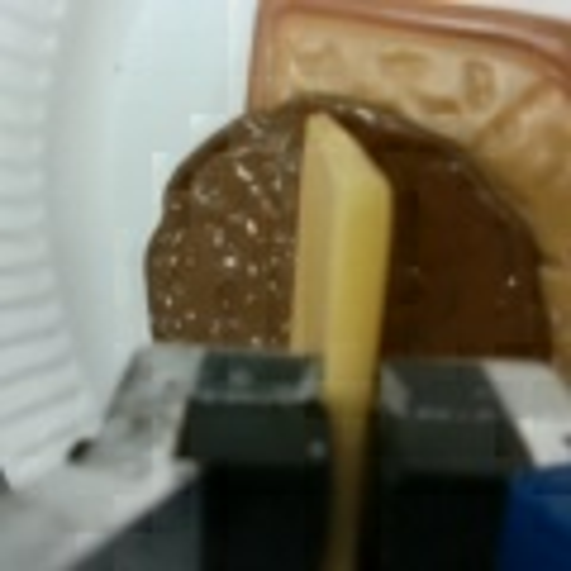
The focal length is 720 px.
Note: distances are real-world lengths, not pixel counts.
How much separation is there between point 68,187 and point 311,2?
0.255ft

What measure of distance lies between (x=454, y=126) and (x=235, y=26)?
0.057m

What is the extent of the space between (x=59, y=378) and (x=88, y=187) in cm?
4.5

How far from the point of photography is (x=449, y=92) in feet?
0.336

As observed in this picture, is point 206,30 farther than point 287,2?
Yes

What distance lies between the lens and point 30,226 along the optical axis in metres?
0.165

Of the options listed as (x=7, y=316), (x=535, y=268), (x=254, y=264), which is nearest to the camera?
(x=535, y=268)

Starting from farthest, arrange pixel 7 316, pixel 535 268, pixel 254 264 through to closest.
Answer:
1. pixel 7 316
2. pixel 254 264
3. pixel 535 268

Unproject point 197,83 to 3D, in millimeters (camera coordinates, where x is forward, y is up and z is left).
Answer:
(145, 45, 22)

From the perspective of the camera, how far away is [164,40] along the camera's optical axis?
0.480 ft

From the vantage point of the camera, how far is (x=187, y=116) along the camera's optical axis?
148mm

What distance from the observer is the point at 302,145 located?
0.370 feet

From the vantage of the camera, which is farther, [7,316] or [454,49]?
[7,316]

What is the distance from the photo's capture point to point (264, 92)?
0.117 metres

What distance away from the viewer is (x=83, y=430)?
0.557 feet

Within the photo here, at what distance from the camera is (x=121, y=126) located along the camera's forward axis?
15.5 centimetres

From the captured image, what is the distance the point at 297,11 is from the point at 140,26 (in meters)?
0.050

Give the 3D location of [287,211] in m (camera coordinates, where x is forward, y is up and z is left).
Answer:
(0.118, 0.016, 0.003)

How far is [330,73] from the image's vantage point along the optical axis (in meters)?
0.110

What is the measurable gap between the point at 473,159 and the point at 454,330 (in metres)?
0.025

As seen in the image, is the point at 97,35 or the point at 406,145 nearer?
the point at 406,145

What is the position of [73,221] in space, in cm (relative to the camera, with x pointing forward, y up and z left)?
(16.4, 2.0, 5.3)

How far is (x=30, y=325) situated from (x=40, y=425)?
24 millimetres
